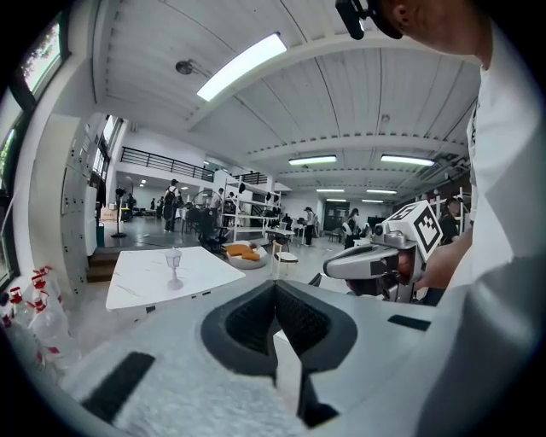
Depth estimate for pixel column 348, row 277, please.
I'd say 0.16 metres.
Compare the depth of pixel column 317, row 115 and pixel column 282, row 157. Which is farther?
The more distant is pixel column 282, row 157.
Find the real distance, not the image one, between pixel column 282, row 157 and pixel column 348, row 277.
My estimate is 3.92 metres.
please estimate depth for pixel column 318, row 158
2.75 metres.
